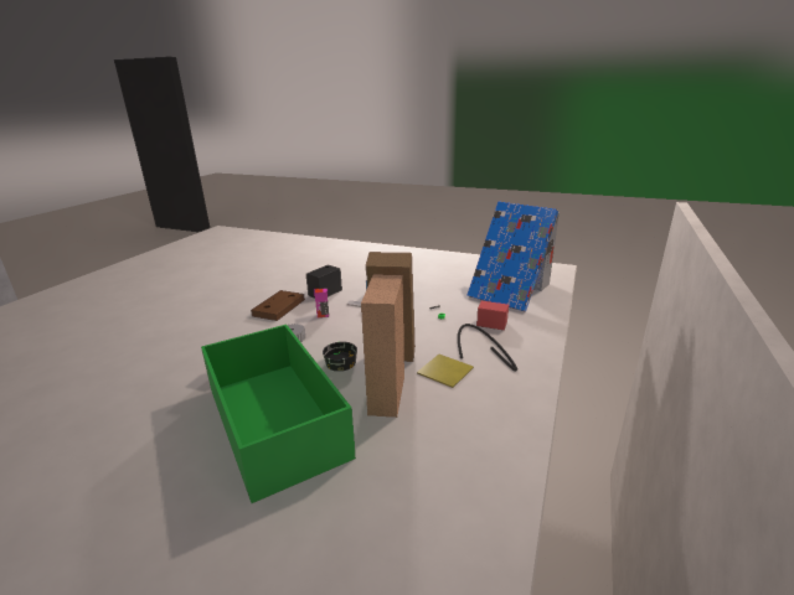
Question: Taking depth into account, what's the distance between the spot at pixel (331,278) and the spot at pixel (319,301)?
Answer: Roughly 0.108 m.

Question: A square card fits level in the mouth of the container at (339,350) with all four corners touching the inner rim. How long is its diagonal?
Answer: Roughly 0.053 m.

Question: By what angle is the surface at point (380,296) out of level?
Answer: Roughly 0°.

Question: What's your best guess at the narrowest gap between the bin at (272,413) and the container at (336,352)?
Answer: Roughly 0.042 m.

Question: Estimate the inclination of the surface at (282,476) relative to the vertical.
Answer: Roughly 0°.

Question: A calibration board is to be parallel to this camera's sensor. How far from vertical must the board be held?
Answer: Roughly 25°.

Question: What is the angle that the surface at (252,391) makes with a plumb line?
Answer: Roughly 90°.

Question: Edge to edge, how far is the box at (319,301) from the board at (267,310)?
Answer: Roughly 0.058 m.

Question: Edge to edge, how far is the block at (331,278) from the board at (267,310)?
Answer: Roughly 0.017 m.

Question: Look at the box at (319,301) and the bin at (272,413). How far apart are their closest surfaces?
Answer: Roughly 0.165 m.

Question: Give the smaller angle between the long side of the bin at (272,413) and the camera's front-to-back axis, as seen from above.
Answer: Roughly 30°.

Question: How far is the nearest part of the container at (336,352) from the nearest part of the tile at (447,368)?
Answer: Roughly 0.099 m.

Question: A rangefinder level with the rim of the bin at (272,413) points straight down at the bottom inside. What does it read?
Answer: Roughly 0.073 m.

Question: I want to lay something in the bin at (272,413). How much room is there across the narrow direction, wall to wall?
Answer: Roughly 0.116 m.

